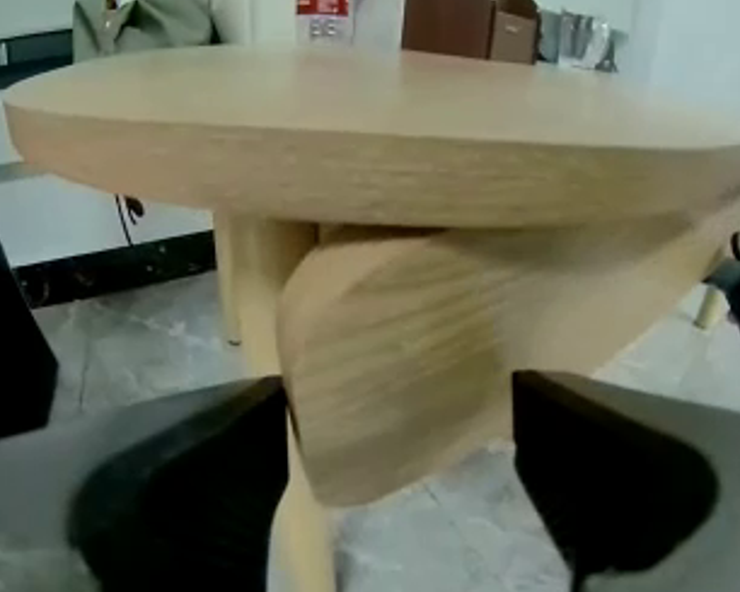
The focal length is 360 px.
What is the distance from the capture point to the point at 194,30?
46.9 centimetres

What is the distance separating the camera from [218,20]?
52.7 cm

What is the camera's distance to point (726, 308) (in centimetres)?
65.2

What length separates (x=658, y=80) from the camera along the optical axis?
1.084 metres

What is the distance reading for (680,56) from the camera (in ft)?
3.180

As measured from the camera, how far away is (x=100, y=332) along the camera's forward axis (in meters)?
0.579

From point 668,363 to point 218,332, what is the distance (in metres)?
0.787

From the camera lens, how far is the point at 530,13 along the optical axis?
12.39 inches

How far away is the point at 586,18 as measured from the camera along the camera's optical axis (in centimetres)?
39.0

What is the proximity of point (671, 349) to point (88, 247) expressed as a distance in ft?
3.579

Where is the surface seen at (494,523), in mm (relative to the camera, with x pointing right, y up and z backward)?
(136, -268, -401)

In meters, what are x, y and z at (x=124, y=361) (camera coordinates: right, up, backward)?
(-0.384, -0.120, -0.541)

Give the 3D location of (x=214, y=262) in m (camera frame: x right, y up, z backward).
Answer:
(-0.310, 0.057, -0.705)

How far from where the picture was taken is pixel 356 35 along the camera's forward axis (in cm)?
54.3

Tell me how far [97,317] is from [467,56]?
0.729 meters
